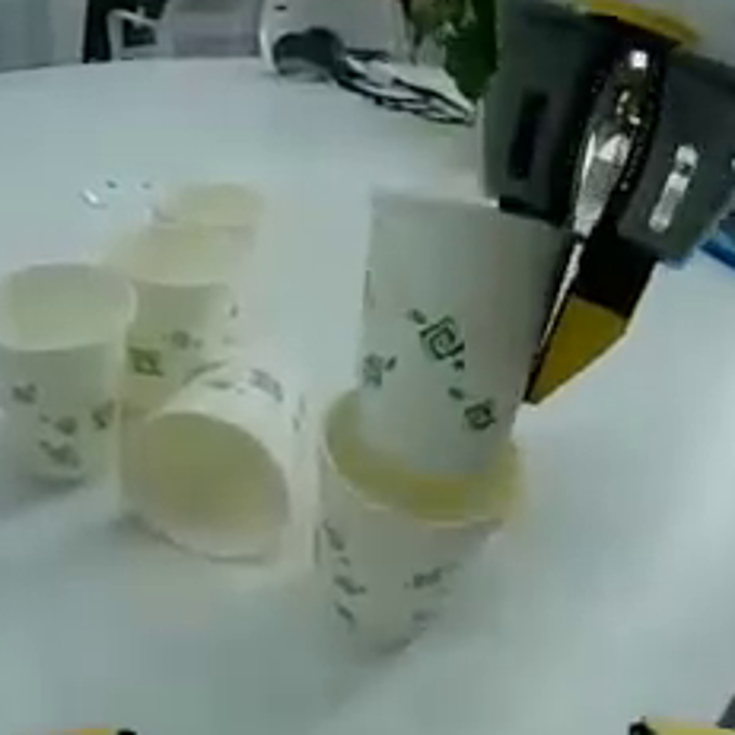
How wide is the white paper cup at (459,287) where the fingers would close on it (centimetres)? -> 5.3
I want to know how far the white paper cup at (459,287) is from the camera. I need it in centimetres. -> 18.8
